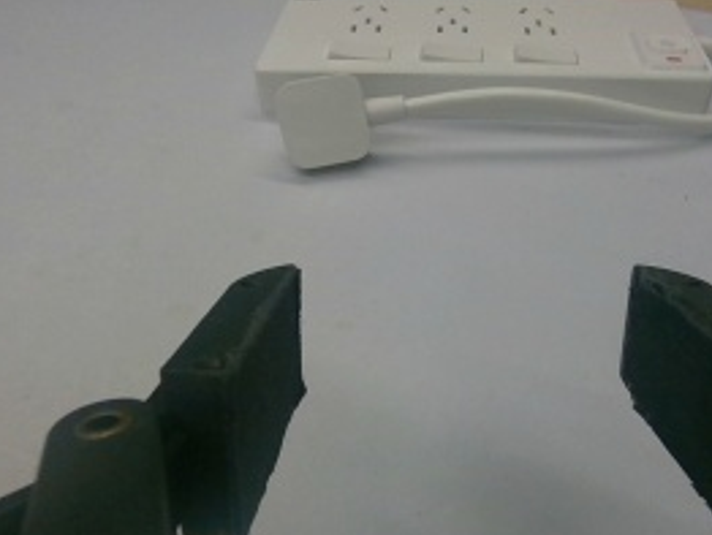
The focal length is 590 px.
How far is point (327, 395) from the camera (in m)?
0.183
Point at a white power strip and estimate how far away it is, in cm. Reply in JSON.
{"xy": [563, 58], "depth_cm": 27.5}
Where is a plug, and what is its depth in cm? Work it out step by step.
Pixel: (319, 101)
Endpoints: (315, 77), (330, 165)
Span in the image = √((330 − 315)² + (165 − 77)²) = 89 px
Actual span ≈ 3.6 cm
Depth = focal length × actual span / span in the image = 590 × 3.6 / 89 = 23.9 cm
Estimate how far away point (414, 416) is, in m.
0.177
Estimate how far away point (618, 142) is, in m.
0.273
